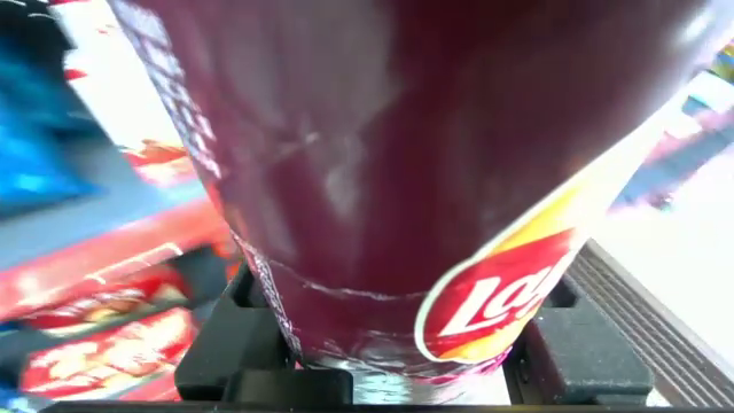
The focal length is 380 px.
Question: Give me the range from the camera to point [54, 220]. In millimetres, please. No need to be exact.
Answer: about 389 millimeters

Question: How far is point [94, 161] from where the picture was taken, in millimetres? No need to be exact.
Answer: about 430 millimeters

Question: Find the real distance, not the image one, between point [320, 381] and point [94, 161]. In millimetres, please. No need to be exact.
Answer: about 486 millimeters

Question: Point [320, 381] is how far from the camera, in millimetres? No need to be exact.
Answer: about 66 millimeters

